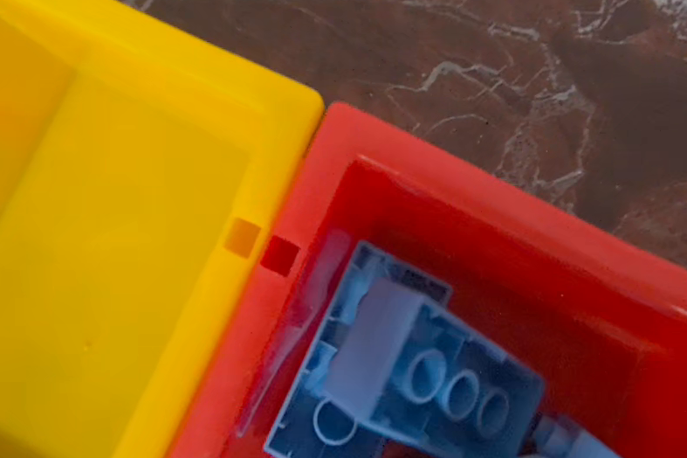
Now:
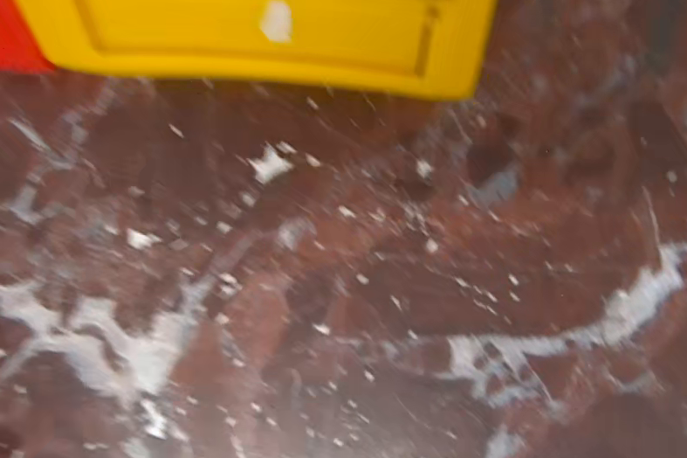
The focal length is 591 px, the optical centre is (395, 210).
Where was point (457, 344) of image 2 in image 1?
out of view
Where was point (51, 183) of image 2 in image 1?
out of view
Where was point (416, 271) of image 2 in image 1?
out of view
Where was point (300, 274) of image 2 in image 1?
out of view
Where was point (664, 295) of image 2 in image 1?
out of view
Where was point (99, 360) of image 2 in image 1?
out of view
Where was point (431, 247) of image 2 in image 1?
out of view
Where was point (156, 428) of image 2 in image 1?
out of view
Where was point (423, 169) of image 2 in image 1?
out of view
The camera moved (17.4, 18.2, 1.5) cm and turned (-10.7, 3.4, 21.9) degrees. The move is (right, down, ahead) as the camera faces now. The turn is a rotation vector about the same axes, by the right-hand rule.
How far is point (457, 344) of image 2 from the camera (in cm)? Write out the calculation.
Match in image 1: out of view, so can't triangulate
Depth ≈ 20.2 cm
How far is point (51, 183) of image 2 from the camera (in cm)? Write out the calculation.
Match in image 1: out of view, so can't triangulate
Depth ≈ 19.9 cm
